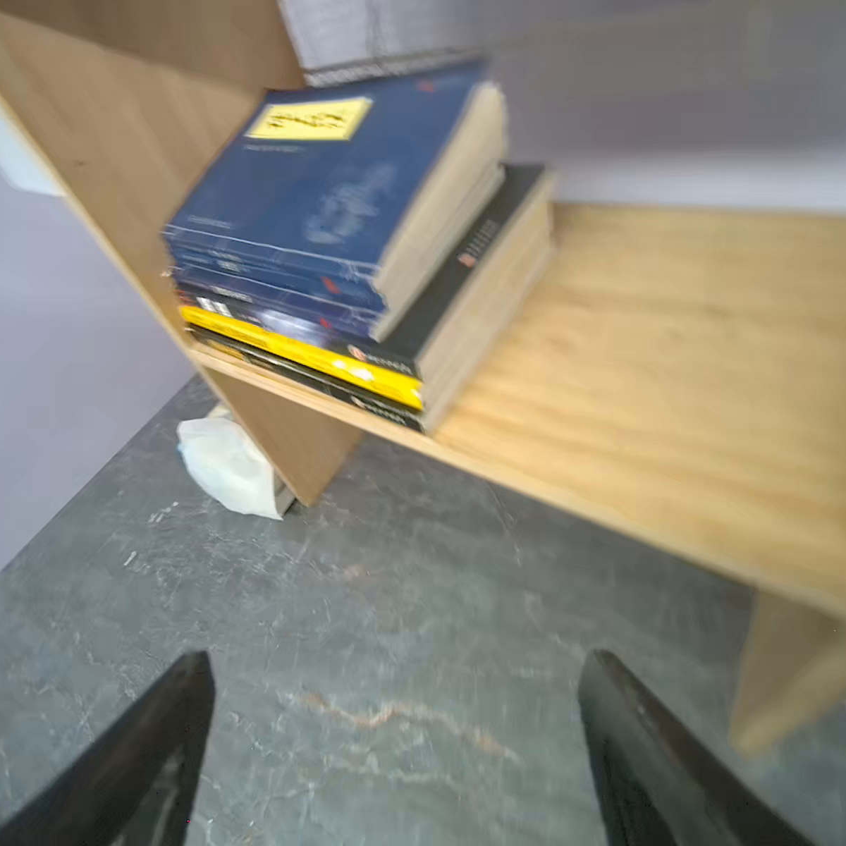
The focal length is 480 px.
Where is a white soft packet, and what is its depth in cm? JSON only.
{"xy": [231, 469], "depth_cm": 48.1}
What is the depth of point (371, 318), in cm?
22.3
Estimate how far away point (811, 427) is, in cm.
18.3
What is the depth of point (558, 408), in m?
0.223
